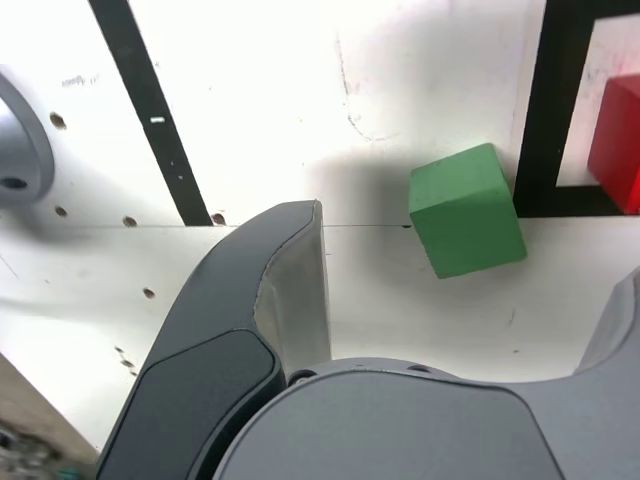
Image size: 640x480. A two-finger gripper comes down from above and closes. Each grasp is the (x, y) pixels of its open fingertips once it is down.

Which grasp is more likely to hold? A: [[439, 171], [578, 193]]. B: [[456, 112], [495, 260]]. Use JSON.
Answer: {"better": "B", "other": "finger_hits_object"}

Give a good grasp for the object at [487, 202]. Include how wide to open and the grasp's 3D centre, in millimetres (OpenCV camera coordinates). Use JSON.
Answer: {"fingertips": [[401, 218], [532, 177]], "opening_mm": 62, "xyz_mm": [70, -20, 187]}

